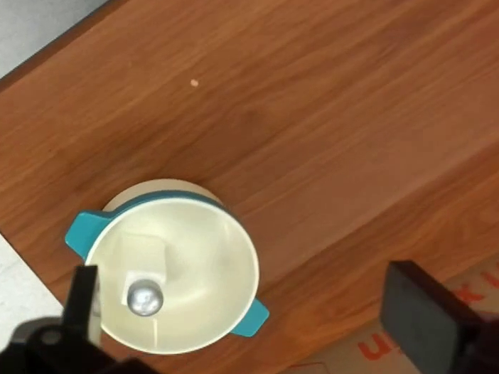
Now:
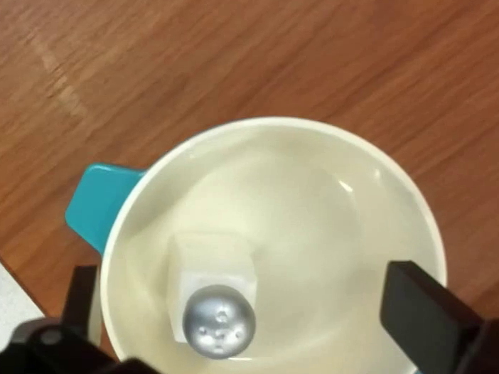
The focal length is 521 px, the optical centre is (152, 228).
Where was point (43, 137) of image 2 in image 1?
[41, 175]
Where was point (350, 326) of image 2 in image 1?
[214, 294]
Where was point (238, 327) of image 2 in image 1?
[154, 302]
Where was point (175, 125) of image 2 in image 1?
[124, 174]
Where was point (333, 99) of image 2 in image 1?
[217, 166]
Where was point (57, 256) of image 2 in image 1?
[46, 245]
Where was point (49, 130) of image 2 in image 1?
[45, 171]
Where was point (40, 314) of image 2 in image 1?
out of view
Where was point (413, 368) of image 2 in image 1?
[237, 322]
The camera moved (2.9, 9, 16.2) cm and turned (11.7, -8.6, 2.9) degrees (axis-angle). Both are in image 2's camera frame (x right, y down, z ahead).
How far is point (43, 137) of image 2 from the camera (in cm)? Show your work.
Same point in image 1: (41, 175)
Lens distortion: small
With the camera's turn undone = (41, 175) rotated by (-11.7, 8.6, -2.9) degrees = (121, 286)
Disparity in y = 286 - 137 = 149 px
Pixels from centre = 286 - 228 = 58 px
Depth = (focal length * move down - pixels from centre * move ahead) / disparity = (521 * 9 - 58 * 16.2) / 149 = (4689 - 939.6) / 149 = 3749.4 / 149 = 25.2 cm
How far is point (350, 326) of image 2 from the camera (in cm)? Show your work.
Same point in image 1: (214, 294)
Lens distortion: small
With the camera's turn undone = (214, 294) rotated by (-11.7, 8.6, -2.9) degrees = (307, 405)
Disparity in y = 405 - 326 = 79 px
Pixels from centre = 405 - 228 = 177 px
Depth = (focal length * move down - pixels from centre * move ahead) / disparity = (521 * 9 - 177 * 16.2) / 79 = (4689 - 2867.4) / 79 = 1821.6 / 79 = 23.1 cm
